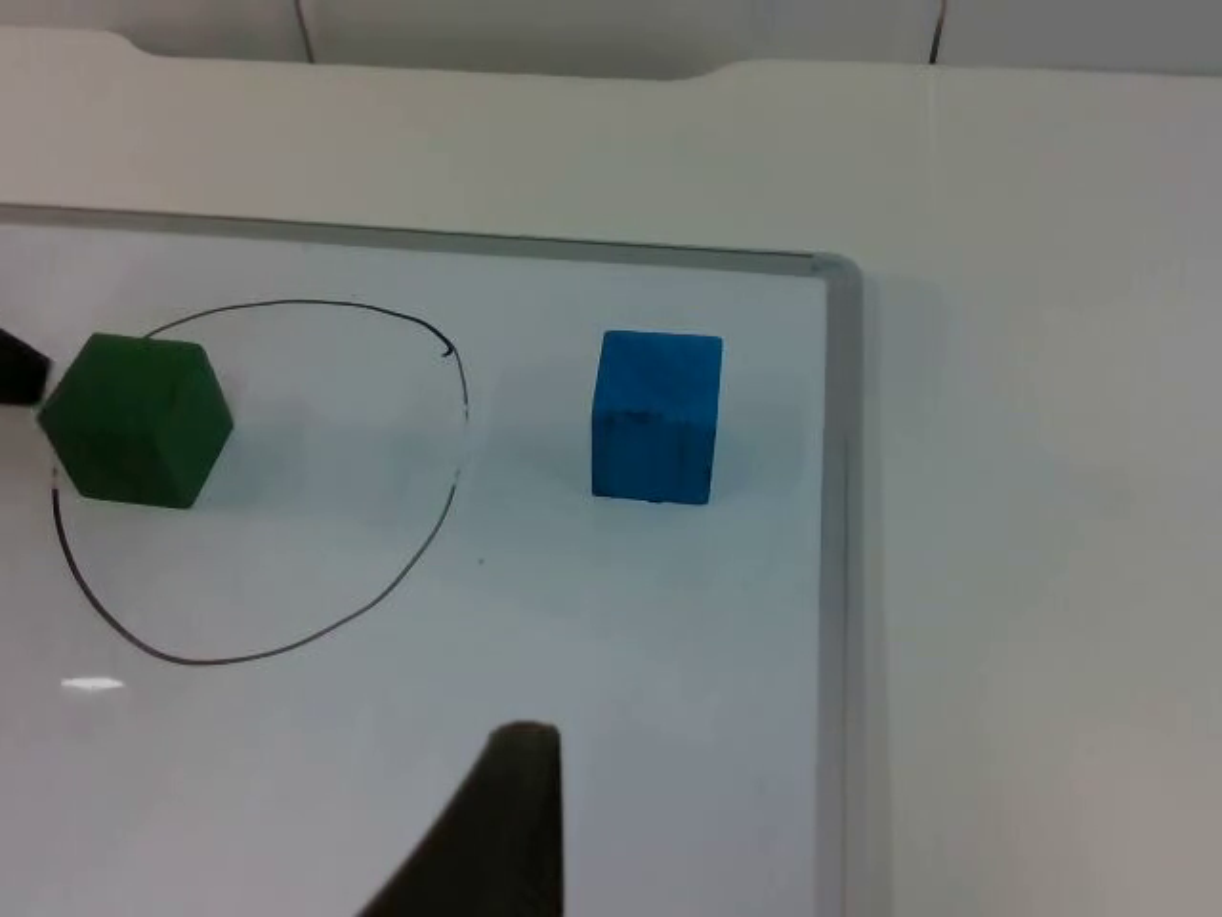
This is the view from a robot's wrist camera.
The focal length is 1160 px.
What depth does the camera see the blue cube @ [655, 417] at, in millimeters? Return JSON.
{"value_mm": 444}
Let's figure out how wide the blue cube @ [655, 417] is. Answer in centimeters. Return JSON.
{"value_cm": 4.8}
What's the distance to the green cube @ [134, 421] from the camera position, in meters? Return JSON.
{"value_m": 0.450}
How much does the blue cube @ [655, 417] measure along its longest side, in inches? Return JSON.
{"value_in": 2.7}
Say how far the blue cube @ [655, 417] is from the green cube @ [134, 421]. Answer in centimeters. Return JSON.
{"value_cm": 20.0}
